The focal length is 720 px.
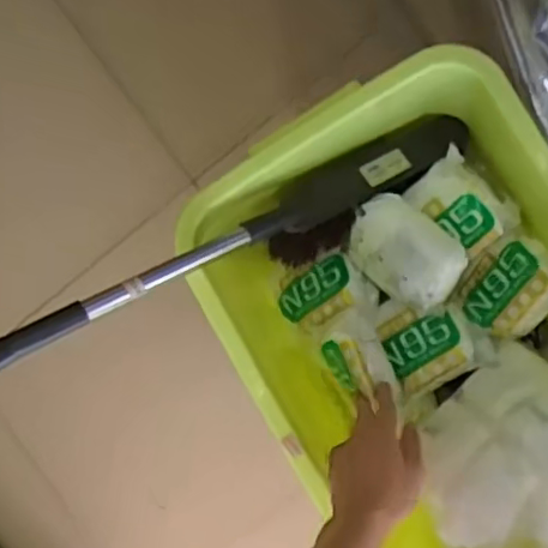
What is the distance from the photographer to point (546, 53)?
2.004 feet

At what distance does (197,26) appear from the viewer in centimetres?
151.2

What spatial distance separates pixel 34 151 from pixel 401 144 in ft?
4.179

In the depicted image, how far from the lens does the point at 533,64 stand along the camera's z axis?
2.079 ft

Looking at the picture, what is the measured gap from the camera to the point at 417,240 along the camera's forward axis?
0.759m

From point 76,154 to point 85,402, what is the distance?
0.686 m

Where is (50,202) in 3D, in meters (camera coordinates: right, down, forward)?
(-0.560, -0.180, 1.865)

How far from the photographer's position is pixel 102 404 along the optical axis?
1.526 metres

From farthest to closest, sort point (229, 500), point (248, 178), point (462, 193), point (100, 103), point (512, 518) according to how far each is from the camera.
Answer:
point (100, 103), point (229, 500), point (462, 193), point (248, 178), point (512, 518)

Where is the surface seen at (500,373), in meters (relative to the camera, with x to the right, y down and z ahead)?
(0.251, 0.110, 0.782)

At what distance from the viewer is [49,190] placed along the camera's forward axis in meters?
1.870

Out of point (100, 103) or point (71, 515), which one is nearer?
point (71, 515)

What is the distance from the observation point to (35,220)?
182.6cm

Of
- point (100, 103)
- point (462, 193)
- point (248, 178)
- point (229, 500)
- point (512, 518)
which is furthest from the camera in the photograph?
point (100, 103)

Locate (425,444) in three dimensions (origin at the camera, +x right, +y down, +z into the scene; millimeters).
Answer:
(161, 182, 754)

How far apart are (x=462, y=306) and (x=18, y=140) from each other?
55.30 inches

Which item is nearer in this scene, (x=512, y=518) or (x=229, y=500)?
(x=512, y=518)

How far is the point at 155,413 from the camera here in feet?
5.009

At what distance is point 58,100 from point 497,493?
157.0 cm

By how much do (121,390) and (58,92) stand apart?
819 millimetres

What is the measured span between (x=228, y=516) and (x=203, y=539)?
0.226ft

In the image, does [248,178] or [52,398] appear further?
[52,398]

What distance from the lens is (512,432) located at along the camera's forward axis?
68.6 cm
